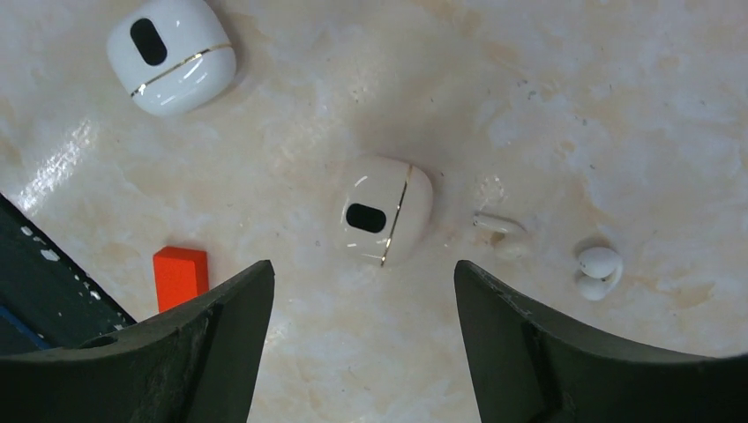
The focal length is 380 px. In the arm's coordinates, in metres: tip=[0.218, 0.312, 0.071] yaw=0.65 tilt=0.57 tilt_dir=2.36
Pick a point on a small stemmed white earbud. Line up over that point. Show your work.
Small stemmed white earbud: pixel (601, 262)
Going straight down, the gripper lands at: (371, 236)
Gap right in the picture ≈ 0.112 m
Gap up in the picture ≈ -0.013 m
Picture right, in the arm's axes = (cos(yaw), sin(yaw)) = (cos(0.65), sin(0.65)) = (0.796, 0.605)
Picture up, in the arm's axes = (-sin(yaw), cos(yaw)) = (-0.605, 0.796)
Move = gap right · picture right + gap up · picture up = 0.112 · (0.796, 0.605) + (-0.013) · (-0.605, 0.796) = (0.097, 0.057) m
Goal = tip + move = (0.218, 0.312) + (0.097, 0.057) = (0.315, 0.369) m
Distance to move = √(0.097² + 0.057²) = 0.113 m
Lined up to begin with (within 0.02 m)? 0.113 ≥ 0.02, so no
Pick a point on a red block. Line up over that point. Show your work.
Red block: pixel (180, 263)
Going straight down, the gripper lands at: (371, 236)
Gap right in the picture ≈ -0.107 m
Gap up in the picture ≈ -0.025 m
Picture right, in the arm's axes = (cos(yaw), sin(yaw)) = (cos(0.65), sin(0.65)) = (0.796, 0.605)
Picture up, in the arm's axes = (-sin(yaw), cos(yaw)) = (-0.605, 0.796)
Move = gap right · picture right + gap up · picture up = -0.107 · (0.796, 0.605) + (-0.025) · (-0.605, 0.796) = (-0.070, -0.085) m
Goal = tip + move = (0.218, 0.312) + (-0.070, -0.085) = (0.148, 0.227) m
Distance to move = √((-0.070)² + (-0.085)²) = 0.110 m
Lined up to begin with (within 0.02 m)? 0.110 ≥ 0.02, so no
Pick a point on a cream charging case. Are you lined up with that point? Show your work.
Cream charging case: pixel (169, 52)
Going straight down, the gripper lands at: (371, 236)
Gap right in the picture ≈ -0.085 m
Gap up in the picture ≈ 0.081 m
Picture right, in the arm's axes = (cos(yaw), sin(yaw)) = (cos(0.65), sin(0.65)) = (0.796, 0.605)
Picture up, in the arm's axes = (-sin(yaw), cos(yaw)) = (-0.605, 0.796)
Move = gap right · picture right + gap up · picture up = -0.085 · (0.796, 0.605) + 0.081 · (-0.605, 0.796) = (-0.117, 0.013) m
Goal = tip + move = (0.218, 0.312) + (-0.117, 0.013) = (0.101, 0.325) m
Distance to move = √((-0.117)² + 0.013²) = 0.118 m
Lined up (within 0.02 m)? 0.118 ≥ 0.02, so no
